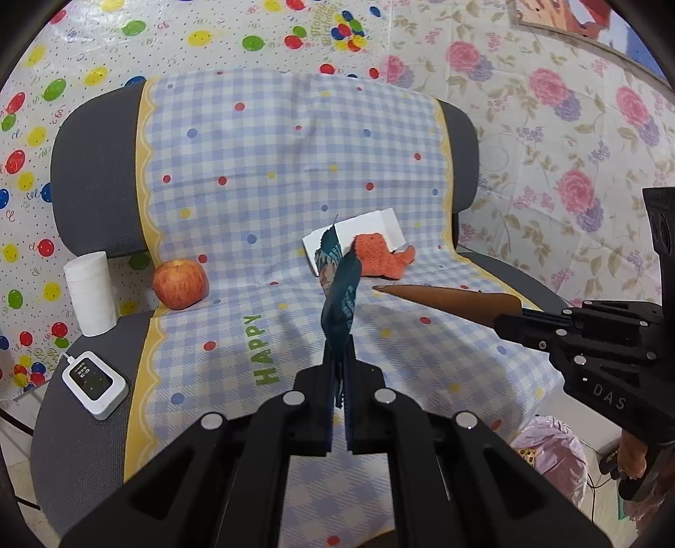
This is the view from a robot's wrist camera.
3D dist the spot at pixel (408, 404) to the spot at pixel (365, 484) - 13.2 cm
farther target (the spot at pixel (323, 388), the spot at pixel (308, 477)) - the spot at pixel (308, 477)
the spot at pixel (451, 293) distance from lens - 18.4 cm
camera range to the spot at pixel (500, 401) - 21.2 cm
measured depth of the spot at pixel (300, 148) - 35.3 cm
